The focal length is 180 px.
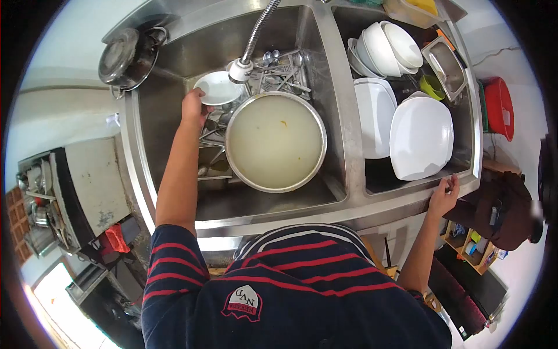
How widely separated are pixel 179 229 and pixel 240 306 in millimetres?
215

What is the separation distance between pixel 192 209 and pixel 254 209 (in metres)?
0.253

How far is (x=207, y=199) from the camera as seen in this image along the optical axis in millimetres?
632

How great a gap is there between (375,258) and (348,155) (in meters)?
1.130

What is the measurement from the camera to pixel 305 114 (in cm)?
43.9

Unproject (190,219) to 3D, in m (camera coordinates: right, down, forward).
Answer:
(-0.194, 0.089, 0.347)

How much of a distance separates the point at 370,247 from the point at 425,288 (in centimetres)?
109.9

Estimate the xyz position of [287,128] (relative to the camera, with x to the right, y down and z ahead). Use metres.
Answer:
(0.019, -0.133, 0.458)

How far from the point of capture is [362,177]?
38.6 centimetres

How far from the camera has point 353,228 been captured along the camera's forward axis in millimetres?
398

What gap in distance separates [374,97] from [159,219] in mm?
629

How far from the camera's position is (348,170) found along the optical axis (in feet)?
1.248

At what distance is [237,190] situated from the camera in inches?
23.76

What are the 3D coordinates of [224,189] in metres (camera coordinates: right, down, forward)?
(-0.197, 0.040, 0.613)

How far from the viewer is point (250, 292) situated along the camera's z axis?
190 millimetres

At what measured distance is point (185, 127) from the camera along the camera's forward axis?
0.358 metres

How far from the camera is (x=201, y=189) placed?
0.632 meters
